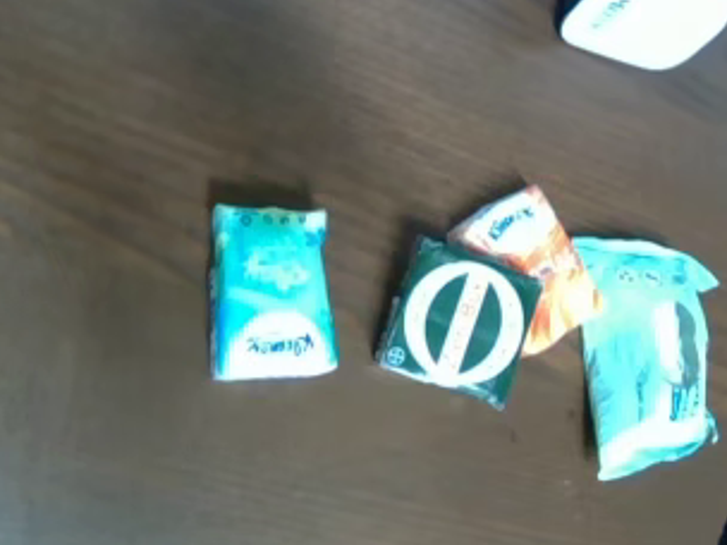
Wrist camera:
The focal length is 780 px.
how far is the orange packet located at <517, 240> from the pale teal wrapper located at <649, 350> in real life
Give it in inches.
About 3.4 in apart.
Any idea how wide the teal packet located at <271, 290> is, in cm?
5.1 cm wide.
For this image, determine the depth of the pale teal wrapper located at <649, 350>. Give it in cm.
Roughly 38.9 cm.
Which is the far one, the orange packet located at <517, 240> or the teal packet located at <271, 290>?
That would be the orange packet.
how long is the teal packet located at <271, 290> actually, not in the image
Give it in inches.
2.9 in or so.
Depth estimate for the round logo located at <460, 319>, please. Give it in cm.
35.8 cm, roughly.
